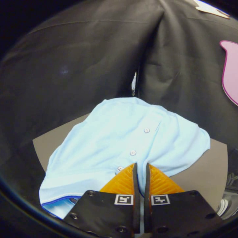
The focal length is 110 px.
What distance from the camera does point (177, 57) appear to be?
329 millimetres

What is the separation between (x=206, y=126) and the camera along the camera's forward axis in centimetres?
36.2

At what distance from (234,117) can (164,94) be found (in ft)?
1.079

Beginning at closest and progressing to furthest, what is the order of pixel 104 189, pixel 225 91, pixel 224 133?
1. pixel 104 189
2. pixel 225 91
3. pixel 224 133

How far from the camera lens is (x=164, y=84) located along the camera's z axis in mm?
404

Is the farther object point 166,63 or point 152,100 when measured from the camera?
point 152,100

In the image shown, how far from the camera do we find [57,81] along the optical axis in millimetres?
286

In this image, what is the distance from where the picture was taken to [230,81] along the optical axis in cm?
20.6

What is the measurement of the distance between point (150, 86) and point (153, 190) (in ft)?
1.461

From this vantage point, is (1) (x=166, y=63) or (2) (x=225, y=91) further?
(1) (x=166, y=63)

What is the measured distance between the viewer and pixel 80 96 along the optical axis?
358 mm

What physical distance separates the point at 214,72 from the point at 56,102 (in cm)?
56.9

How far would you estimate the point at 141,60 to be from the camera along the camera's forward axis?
1.340ft

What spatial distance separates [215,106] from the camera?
0.990 ft

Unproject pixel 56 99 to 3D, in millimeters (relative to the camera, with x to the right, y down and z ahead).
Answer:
(-214, -72, 314)

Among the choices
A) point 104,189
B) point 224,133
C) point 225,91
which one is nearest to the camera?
point 104,189

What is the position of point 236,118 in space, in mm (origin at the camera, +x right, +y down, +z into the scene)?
(454, -10, 236)

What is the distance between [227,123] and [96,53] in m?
0.594

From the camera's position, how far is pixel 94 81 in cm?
35.8

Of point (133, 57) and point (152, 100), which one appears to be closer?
point (133, 57)

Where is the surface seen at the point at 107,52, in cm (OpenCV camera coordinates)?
(-5.6, -26.6, 31.1)

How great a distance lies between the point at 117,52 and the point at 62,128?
339 mm

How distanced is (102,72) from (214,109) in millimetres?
465
